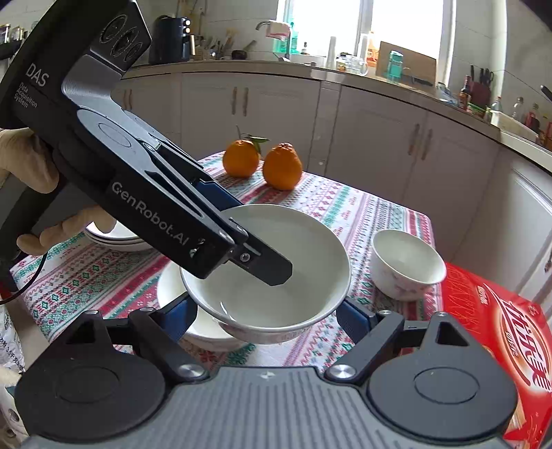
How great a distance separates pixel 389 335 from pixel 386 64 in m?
1.520

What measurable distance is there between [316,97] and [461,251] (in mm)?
982

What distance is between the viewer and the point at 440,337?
7.4 cm

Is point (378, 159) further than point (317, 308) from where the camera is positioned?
Yes

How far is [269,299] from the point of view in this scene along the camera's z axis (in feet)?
0.562

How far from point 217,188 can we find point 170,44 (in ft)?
4.779

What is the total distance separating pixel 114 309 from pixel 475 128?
4.039ft

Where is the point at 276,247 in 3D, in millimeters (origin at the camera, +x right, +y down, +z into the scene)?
(7, 8, 183)

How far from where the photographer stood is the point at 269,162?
19.30 inches

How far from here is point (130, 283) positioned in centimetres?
27.5

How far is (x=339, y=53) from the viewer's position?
117.8 centimetres

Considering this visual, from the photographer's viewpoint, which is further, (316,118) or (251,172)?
(316,118)

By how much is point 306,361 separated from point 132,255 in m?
0.255

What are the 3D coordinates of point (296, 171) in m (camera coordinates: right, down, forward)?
(0.058, -0.128, 0.487)

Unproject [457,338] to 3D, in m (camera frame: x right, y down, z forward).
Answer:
(0.065, 0.035, 0.065)

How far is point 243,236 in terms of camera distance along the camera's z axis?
4.79 inches

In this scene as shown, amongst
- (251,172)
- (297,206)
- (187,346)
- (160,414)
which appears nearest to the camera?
(160,414)

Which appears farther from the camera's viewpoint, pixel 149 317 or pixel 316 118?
pixel 316 118

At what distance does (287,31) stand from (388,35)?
63.1 centimetres

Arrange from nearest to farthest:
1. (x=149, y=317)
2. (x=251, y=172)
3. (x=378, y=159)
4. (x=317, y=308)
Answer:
(x=149, y=317), (x=317, y=308), (x=251, y=172), (x=378, y=159)

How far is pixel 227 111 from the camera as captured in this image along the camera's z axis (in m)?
1.159

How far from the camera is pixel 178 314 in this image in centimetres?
11.0

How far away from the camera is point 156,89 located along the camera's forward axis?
1.226m
